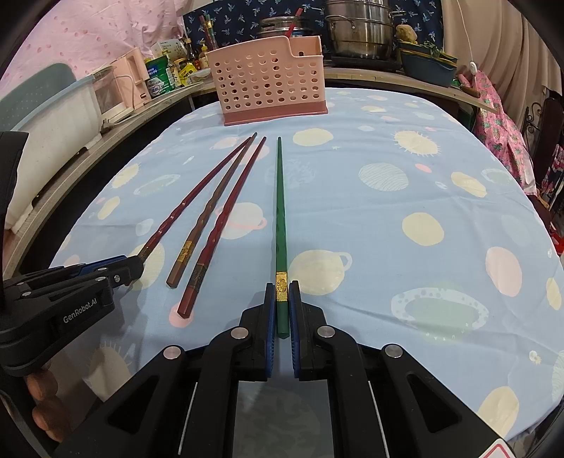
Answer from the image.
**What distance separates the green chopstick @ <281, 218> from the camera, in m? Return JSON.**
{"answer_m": 0.166}

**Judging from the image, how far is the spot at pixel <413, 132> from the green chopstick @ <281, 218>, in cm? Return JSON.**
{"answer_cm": 24.5}

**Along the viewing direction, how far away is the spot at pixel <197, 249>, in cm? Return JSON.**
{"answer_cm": 16.1}

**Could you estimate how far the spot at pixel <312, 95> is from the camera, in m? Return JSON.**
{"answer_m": 0.300}

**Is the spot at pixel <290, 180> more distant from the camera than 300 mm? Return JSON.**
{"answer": false}

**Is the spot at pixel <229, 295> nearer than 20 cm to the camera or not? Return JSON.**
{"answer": true}

